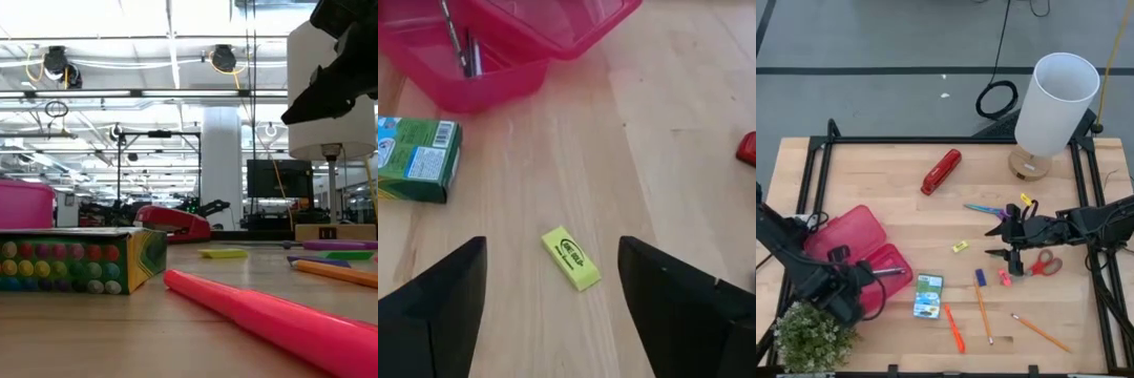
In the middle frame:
[request] whats the distance to the small yellow eraser near (x=570, y=257) from the gripper fingers
Answer in centimeters. Reply in plain English.
[reply] The fingertips are 14.7cm from the small yellow eraser near (x=570, y=257).
